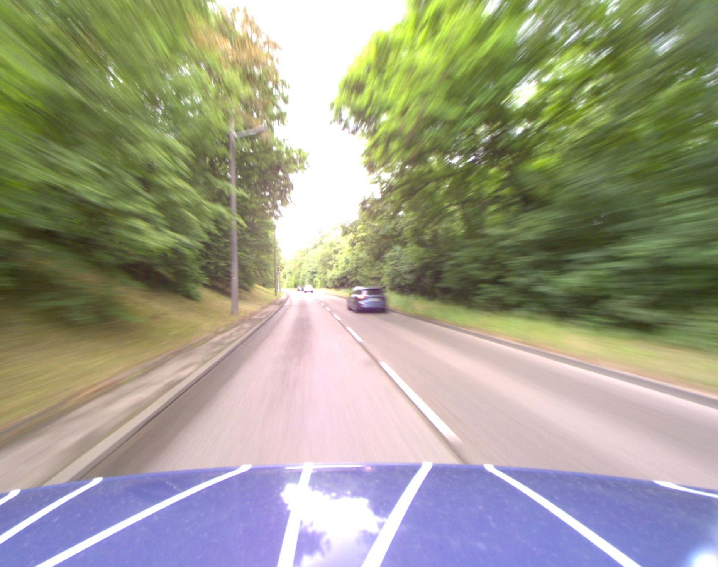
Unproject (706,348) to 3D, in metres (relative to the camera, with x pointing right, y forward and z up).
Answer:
(5.94, 7.08, -1.14)

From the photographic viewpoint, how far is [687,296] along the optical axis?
7224 millimetres

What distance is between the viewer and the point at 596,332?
885 centimetres

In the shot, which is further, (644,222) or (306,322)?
(306,322)

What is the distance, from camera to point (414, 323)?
14917 millimetres

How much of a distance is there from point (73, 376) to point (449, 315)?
11339 mm

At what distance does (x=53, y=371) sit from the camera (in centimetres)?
492

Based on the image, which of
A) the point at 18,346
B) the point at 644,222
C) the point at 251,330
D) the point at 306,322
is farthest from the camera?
the point at 306,322

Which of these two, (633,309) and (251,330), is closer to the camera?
(633,309)

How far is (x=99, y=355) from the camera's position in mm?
6154

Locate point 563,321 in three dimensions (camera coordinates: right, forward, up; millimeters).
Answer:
(5372, 10410, -1047)

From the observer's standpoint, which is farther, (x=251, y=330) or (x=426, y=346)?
(x=251, y=330)

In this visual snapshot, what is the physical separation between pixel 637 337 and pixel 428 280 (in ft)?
41.5

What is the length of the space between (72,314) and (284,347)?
517 centimetres

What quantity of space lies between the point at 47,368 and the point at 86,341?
65.6 inches

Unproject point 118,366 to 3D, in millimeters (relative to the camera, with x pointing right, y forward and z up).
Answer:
(-4497, 5924, -1533)

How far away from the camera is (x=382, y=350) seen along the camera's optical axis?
8.96m

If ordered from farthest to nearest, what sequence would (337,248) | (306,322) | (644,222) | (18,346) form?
(337,248)
(306,322)
(644,222)
(18,346)

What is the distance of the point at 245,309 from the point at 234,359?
12930 millimetres

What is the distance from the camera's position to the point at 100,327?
293 inches

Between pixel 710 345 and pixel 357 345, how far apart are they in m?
6.76

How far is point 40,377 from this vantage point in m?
4.59

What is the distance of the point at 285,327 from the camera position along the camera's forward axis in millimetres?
13825
